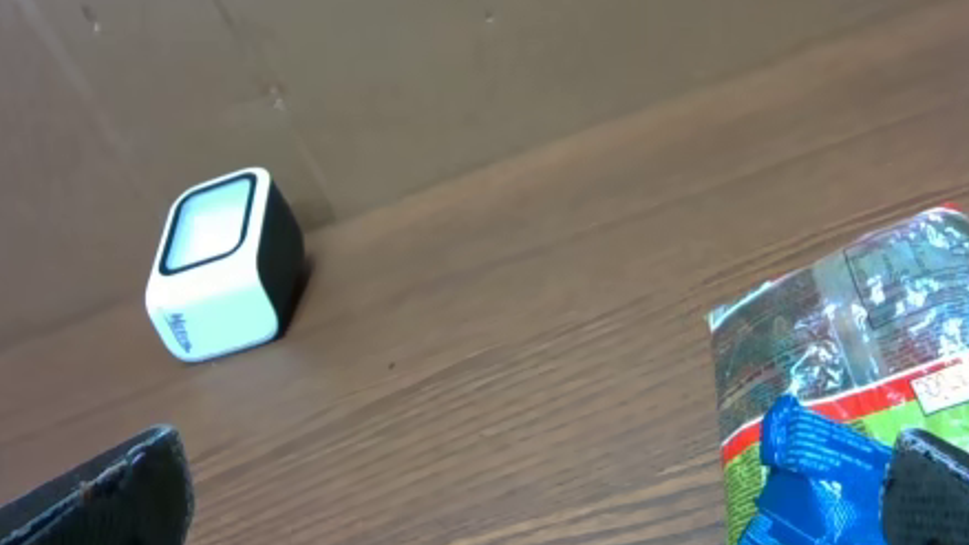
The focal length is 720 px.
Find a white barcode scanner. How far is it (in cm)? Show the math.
Pixel: (226, 272)
Edges: (146, 292), (301, 240)
Apparent size = √((301 - 146)² + (292 - 240)²) = 163 px
True size ≈ 11.4 cm
Depth = focal length · true size / apparent size = 720 · 11.4 / 163 = 50.4 cm
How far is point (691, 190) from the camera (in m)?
0.482
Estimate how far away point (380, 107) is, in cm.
61.1
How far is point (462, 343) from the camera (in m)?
0.428
